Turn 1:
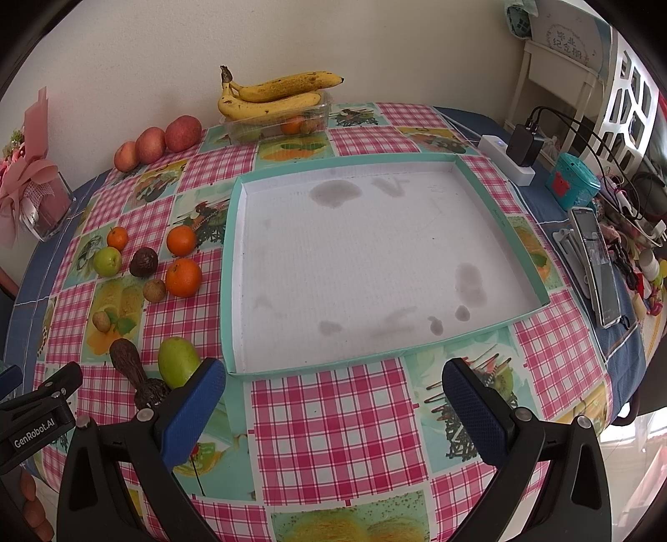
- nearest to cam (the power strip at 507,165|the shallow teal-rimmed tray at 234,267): the shallow teal-rimmed tray
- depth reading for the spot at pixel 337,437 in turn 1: 16.5 cm
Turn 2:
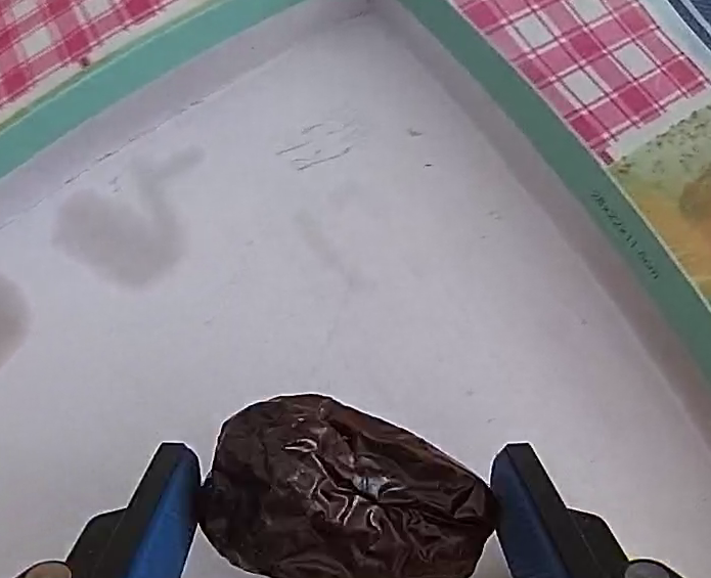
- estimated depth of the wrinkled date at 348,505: 9.6 cm
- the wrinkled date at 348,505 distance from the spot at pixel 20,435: 11.0 cm
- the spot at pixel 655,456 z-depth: 14.7 cm
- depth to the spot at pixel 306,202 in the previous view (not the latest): 28.2 cm
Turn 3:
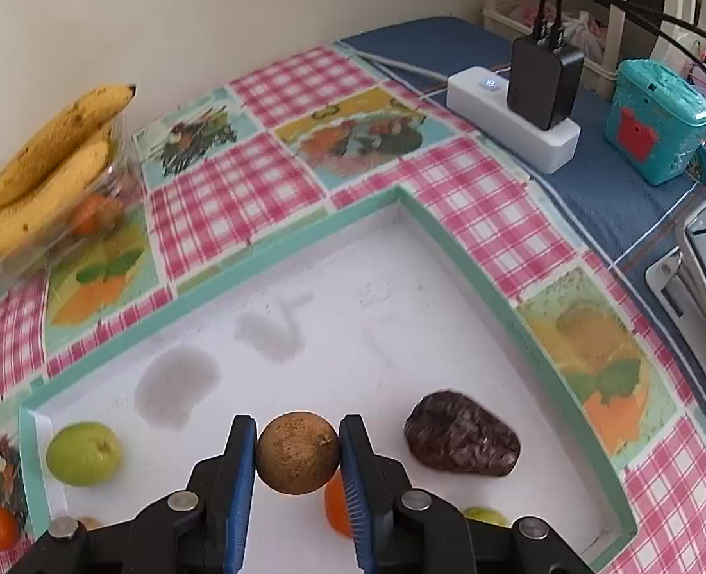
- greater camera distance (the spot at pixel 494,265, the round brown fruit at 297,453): the spot at pixel 494,265
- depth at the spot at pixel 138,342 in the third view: 21.1 cm
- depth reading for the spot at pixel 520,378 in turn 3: 19.2 cm
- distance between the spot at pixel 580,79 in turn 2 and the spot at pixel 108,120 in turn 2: 15.0 cm
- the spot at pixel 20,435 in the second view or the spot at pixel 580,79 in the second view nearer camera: the spot at pixel 20,435 in the second view
